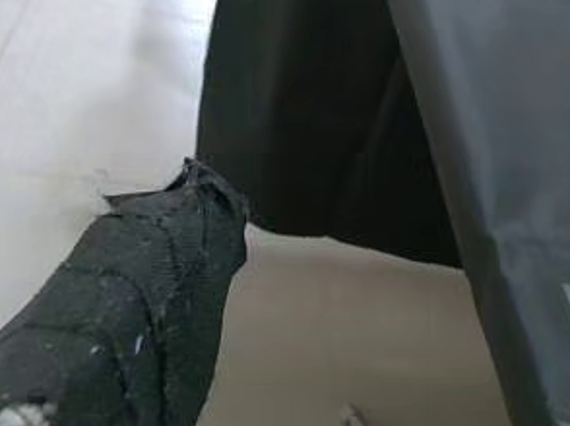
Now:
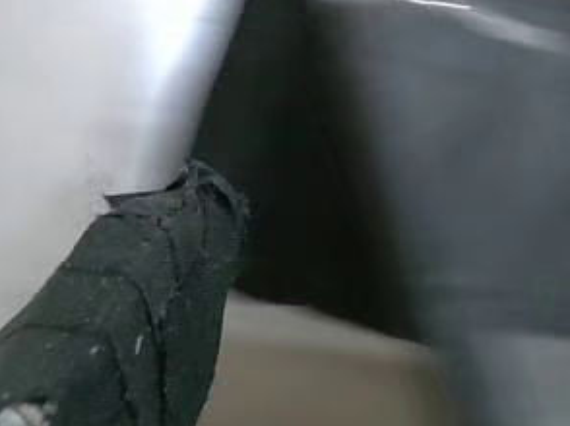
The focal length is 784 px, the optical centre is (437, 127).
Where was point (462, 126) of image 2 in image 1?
[510, 32]
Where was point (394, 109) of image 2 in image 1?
[431, 14]
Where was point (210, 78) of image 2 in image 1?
out of view
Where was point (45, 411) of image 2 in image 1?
on the gripper
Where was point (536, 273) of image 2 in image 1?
out of view
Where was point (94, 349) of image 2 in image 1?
on the gripper
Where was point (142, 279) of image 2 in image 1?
on the gripper
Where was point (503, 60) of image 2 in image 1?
out of view
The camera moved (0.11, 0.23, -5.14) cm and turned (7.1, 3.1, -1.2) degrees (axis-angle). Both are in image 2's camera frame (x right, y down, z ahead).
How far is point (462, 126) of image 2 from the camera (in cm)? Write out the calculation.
In image 1: (510, 32)
Lens distortion: small
Corrected for the turn = (510, 32) rotated by (-7.1, -3.1, 1.2) degrees = (468, 131)
Parallax in x = 468 − 462 = 6 px, too small to triangulate
Estimated depth ≈ 43.5 cm
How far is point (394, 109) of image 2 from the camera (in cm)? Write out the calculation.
In image 1: (431, 14)
Lens distortion: small
Corrected for the turn = (431, 14) rotated by (-7.1, -3.1, 1.2) degrees = (390, 111)
Parallax in x = 390 − 394 = -4 px, too small to triangulate
Estimated depth ≈ 42.7 cm
